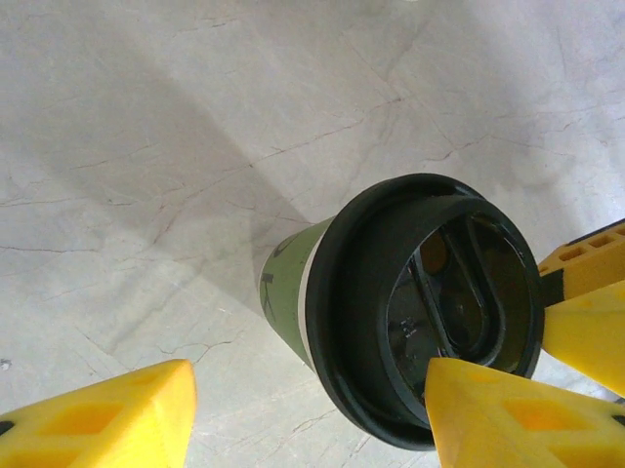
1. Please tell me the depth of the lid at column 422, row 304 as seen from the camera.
~0.115 m
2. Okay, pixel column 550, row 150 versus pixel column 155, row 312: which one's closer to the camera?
pixel column 155, row 312
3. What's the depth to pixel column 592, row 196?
~0.337 m
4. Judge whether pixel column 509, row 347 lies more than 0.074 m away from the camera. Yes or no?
yes
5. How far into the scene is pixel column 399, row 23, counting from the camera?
~0.268 m
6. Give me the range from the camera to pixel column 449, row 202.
~0.114 m
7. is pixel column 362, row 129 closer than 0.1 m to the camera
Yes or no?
no
